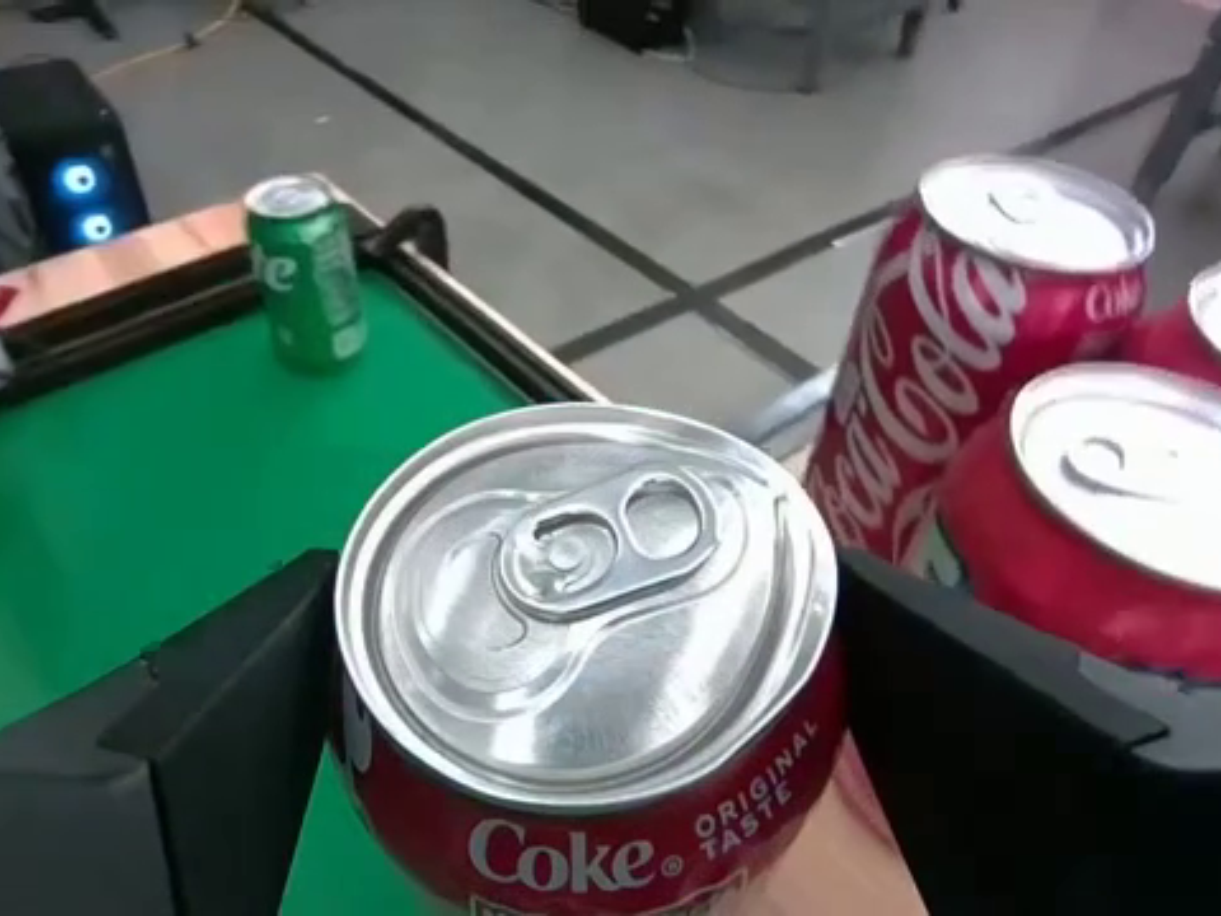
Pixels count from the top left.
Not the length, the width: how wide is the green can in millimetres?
~64 mm
